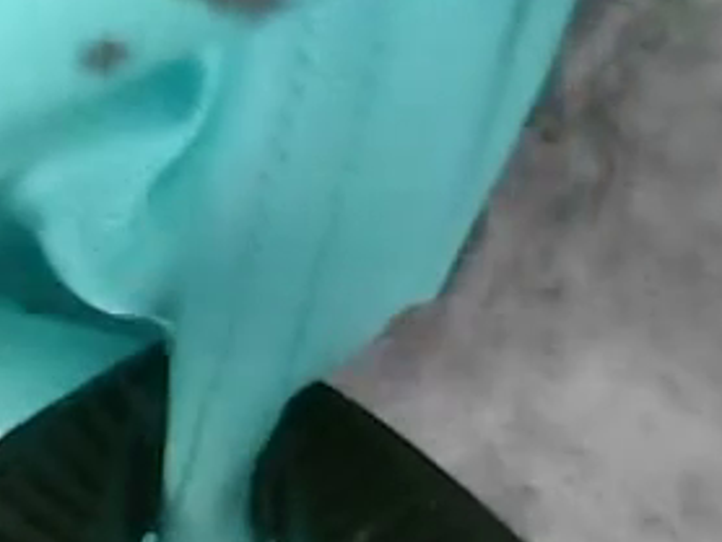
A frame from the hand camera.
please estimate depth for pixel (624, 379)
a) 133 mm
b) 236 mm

a

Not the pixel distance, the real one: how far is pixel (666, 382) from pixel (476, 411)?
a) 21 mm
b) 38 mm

a

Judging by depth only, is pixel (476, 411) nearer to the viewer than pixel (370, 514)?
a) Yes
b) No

b

